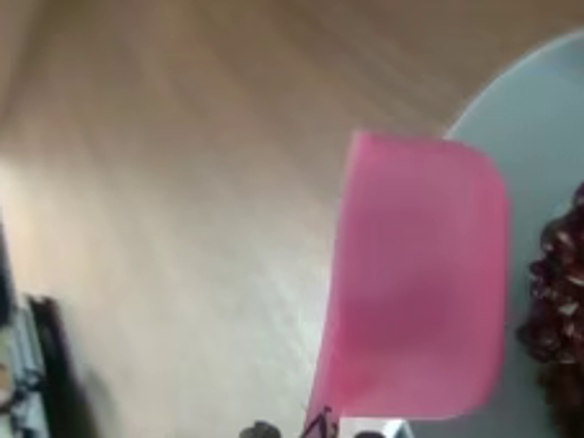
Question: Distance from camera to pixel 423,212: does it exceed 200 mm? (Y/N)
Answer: N

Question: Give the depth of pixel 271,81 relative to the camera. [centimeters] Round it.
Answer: 47 cm

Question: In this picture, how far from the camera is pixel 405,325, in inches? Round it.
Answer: 4 in

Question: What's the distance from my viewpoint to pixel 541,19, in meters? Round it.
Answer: 0.31 m

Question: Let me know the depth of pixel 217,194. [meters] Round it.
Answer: 0.50 m

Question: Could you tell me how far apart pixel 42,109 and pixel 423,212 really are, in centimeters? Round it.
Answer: 77 cm

